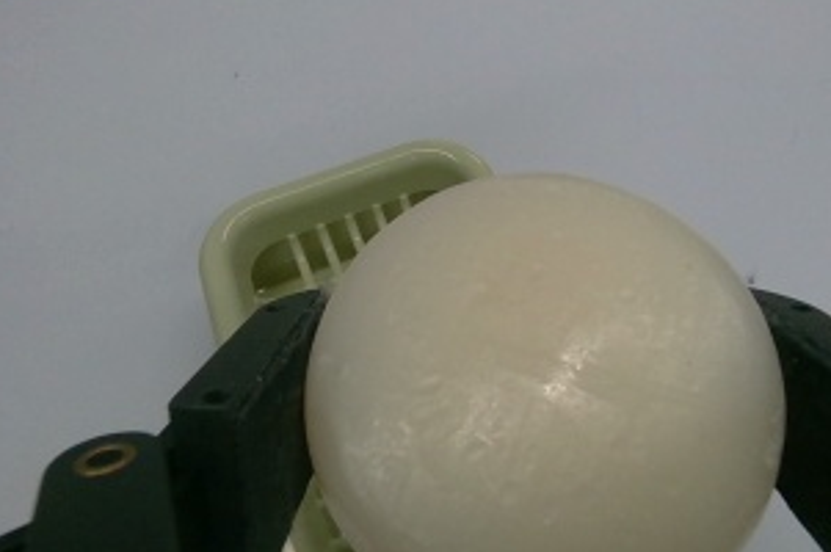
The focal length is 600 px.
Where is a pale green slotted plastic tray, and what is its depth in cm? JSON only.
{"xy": [285, 238], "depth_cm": 17.3}
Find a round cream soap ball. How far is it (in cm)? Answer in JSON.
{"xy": [545, 396], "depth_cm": 6.9}
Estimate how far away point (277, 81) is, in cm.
23.1
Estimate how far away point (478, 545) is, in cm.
6.6
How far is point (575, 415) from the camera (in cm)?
6.8
